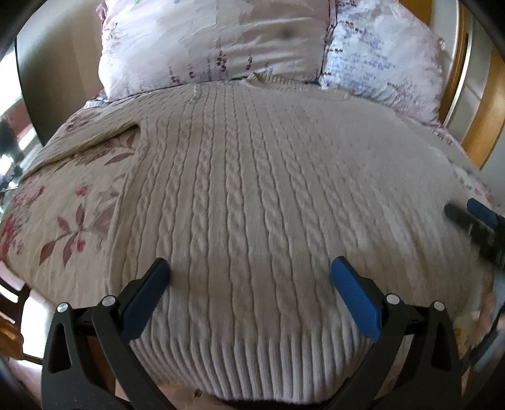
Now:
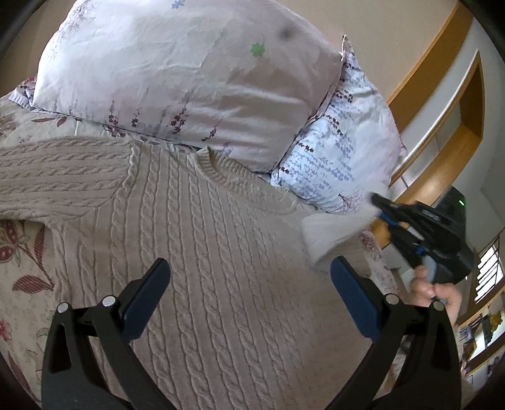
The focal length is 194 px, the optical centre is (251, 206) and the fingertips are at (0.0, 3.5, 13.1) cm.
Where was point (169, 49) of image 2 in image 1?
[191, 23]
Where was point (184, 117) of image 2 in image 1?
[224, 56]
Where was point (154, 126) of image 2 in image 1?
[206, 72]
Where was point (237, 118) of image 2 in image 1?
[262, 43]
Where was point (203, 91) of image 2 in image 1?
[227, 35]
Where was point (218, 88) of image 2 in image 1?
[236, 29]
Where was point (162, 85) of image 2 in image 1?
[198, 43]
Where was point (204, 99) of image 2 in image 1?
[230, 40]
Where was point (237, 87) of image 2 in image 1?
[248, 24]
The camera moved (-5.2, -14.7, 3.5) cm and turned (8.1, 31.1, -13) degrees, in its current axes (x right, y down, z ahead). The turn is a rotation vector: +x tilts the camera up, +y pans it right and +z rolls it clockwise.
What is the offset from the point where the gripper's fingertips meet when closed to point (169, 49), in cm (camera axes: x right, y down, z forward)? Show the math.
Same point in image 1: (191, 23)
Lens distortion: too large to triangulate
Depth ≈ 16.7 cm
Right of the camera ≈ -10.2 cm
Down from the camera ≈ -19.7 cm
From the fingertips = (right, down, depth) - fingertips = (-10.2, -19.7, 16.7) - (0.0, 3.5, 13.1) = (-10.2, -23.2, 3.6) cm
Would the fingertips close on that exact spot? no
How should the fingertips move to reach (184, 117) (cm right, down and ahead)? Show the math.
Same point in image 1: (224, 56)
Lens distortion: too large to triangulate
Depth ≈ 24.6 cm
Right of the camera ≈ -9.5 cm
Down from the camera ≈ -12.7 cm
From the fingertips = (right, down, depth) - fingertips = (-9.5, -12.7, 24.6) - (0.0, 3.5, 13.1) = (-9.5, -16.2, 11.5) cm
Would the fingertips close on that exact spot? no
